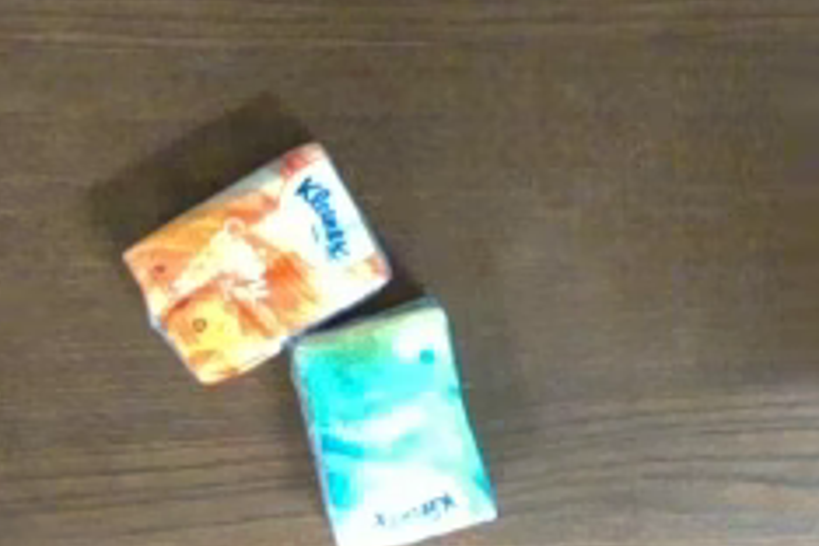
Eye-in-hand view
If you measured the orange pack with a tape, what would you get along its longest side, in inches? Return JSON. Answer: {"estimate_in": 2.9}
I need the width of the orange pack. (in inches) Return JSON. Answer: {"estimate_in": 2.1}
